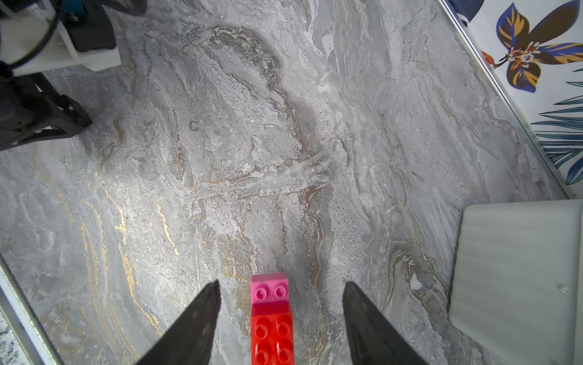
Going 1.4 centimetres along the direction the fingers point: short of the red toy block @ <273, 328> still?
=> Yes
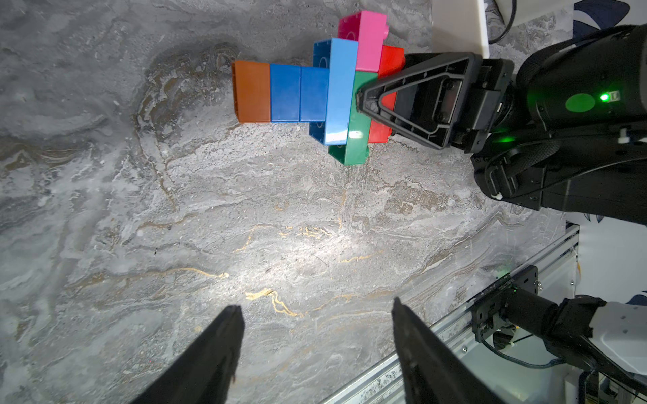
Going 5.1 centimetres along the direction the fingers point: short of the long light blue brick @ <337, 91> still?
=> Yes
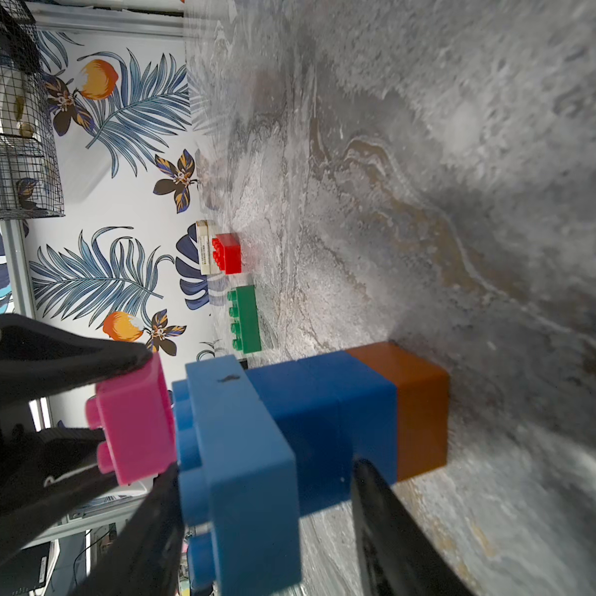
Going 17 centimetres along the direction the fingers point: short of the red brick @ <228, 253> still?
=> Yes
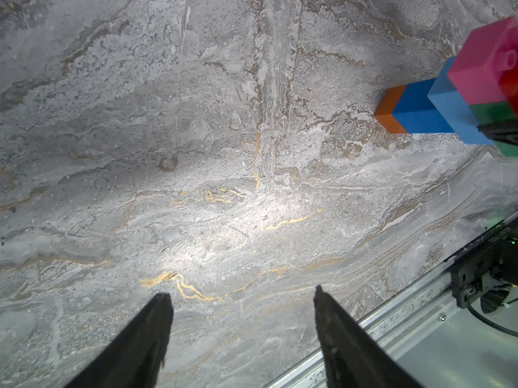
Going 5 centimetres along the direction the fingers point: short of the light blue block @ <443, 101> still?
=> Yes
